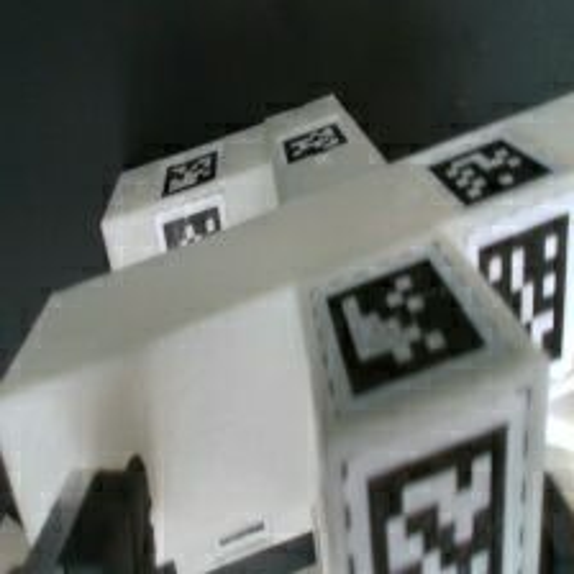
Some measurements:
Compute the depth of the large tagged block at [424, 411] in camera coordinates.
5.4 cm

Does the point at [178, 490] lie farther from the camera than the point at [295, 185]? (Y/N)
N

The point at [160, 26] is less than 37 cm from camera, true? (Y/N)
Y

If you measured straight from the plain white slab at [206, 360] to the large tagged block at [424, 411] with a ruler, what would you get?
4.3 cm

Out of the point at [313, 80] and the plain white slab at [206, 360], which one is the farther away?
the point at [313, 80]

